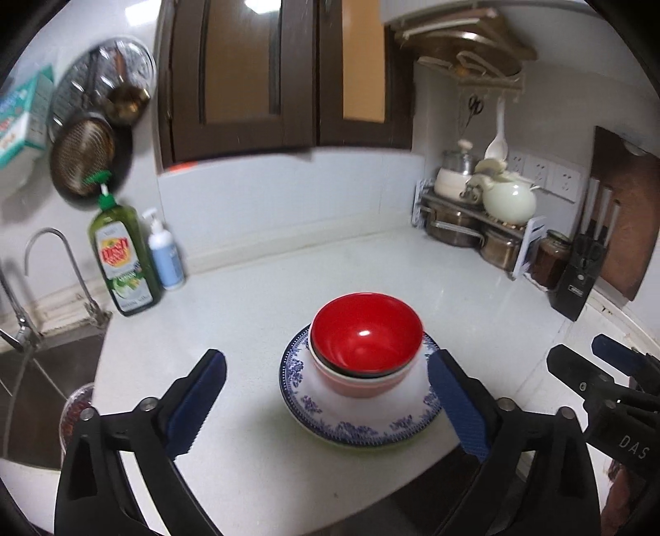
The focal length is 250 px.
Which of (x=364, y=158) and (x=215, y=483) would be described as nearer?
(x=215, y=483)

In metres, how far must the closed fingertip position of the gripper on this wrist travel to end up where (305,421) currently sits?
0.146

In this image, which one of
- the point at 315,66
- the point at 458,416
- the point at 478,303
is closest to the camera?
the point at 458,416

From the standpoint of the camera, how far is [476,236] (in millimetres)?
614

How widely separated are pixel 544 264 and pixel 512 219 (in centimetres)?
14.2

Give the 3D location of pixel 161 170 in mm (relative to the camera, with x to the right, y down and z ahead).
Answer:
(-351, -230, 417)

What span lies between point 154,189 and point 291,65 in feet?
1.233

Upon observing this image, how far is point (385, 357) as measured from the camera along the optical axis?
280 mm

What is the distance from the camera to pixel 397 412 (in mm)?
238

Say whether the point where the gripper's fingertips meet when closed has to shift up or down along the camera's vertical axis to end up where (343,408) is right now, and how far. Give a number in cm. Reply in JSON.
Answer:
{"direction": "down", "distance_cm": 10.4}

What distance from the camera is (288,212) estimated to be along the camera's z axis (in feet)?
1.880

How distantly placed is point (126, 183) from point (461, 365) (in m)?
0.668

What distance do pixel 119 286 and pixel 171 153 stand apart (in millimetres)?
300

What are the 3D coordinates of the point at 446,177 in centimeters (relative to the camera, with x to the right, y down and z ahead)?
(32.6, -27.7, 60.0)

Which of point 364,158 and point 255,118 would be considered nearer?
point 255,118

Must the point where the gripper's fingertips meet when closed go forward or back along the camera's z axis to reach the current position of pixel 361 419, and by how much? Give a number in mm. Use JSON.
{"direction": "forward", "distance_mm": 103}

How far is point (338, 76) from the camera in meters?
0.499

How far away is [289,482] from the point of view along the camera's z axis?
0.187 meters

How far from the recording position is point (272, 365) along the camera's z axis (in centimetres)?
31.8

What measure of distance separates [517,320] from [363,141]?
585mm

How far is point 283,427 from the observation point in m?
0.242

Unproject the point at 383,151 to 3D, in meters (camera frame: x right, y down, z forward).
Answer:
(0.155, -0.348, 0.621)

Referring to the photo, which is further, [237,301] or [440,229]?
[440,229]

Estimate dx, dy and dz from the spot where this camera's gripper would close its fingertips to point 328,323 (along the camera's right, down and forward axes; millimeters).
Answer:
(2, 14, 150)

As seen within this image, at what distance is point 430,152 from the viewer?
669 mm

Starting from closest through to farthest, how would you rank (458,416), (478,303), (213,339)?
(458,416)
(213,339)
(478,303)

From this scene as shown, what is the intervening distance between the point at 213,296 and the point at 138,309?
162 millimetres
